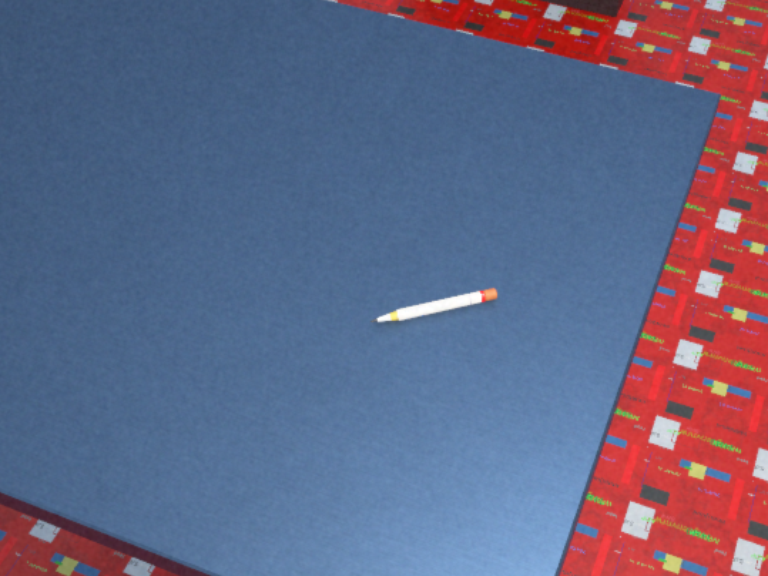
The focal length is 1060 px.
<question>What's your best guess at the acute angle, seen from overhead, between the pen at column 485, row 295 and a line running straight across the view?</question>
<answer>Around 14 deg</answer>
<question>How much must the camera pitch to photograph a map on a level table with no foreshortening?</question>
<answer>Around 39 deg</answer>
